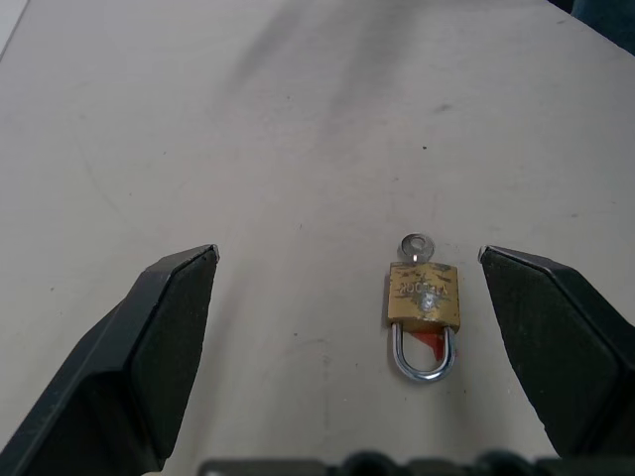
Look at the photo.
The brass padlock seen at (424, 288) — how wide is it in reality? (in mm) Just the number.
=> 22
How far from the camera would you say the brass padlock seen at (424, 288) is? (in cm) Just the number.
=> 12.9
